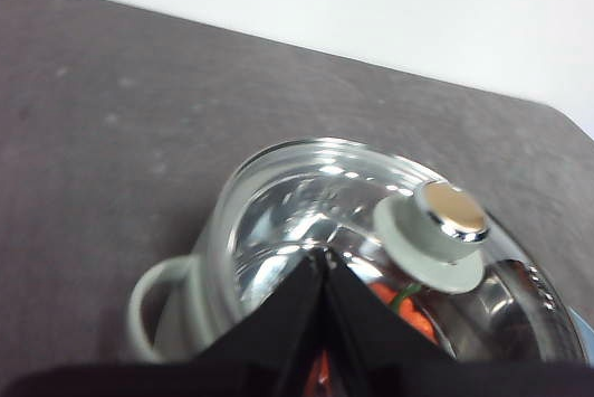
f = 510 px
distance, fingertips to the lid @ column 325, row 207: 24.9 centimeters.
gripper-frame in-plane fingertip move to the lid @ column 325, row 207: Right by 0.2 centimeters / down by 9.3 centimeters.
